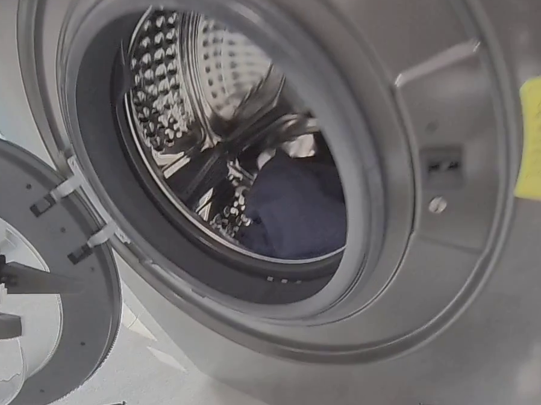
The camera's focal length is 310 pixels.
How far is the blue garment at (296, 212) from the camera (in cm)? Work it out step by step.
Actual span ≈ 12.6 cm
Endpoints: (287, 259), (308, 160)
Span in pixels = √((308 − 287)² + (259 − 160)²) = 101 px
Distance from the camera = focal length × actual span ÷ span in pixels = 310 × 12.6 ÷ 101 = 38.7 cm
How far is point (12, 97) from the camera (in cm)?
29.8
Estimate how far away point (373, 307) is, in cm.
22.8
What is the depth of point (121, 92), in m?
0.29
